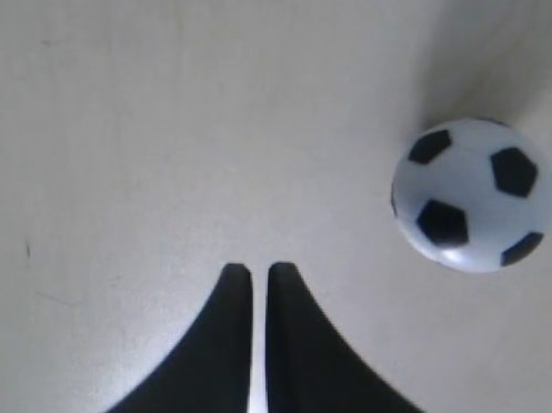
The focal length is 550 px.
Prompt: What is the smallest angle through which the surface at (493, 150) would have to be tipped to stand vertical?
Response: 18 degrees.

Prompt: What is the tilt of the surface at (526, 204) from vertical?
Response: 51 degrees.

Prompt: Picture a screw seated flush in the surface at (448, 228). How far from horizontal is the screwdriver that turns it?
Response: 58 degrees.

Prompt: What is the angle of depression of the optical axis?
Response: 48 degrees.

